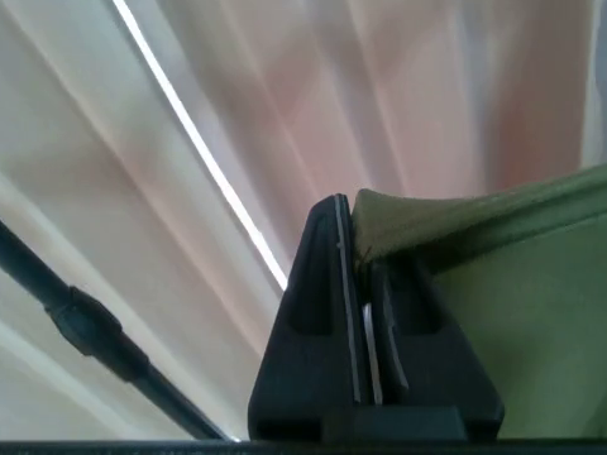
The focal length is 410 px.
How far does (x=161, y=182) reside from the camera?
0.593 m

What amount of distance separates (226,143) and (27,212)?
0.894ft

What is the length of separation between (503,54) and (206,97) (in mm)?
431

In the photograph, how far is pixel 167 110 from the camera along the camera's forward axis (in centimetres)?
52.8

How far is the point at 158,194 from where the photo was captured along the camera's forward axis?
60.6 centimetres

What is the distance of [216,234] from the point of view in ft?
2.139

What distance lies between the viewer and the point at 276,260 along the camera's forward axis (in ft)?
2.291

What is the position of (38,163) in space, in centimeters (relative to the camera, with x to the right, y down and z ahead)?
(-33.1, -8.0, 52.1)

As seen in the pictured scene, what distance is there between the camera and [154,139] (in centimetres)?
55.1

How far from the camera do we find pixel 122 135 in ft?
1.789

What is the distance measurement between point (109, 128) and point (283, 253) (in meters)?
0.316

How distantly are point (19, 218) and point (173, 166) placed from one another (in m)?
0.205

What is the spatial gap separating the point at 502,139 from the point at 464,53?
0.165 m

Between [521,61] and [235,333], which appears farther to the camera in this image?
[235,333]

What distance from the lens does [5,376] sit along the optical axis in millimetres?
713

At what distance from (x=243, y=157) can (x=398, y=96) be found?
0.251m

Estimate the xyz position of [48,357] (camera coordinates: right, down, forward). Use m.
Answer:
(-0.427, 0.217, 0.696)

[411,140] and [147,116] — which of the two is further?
[411,140]

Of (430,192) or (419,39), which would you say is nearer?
(419,39)

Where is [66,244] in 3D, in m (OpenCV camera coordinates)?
(-0.330, 0.024, 0.579)

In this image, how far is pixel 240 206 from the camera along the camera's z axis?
62.7 cm
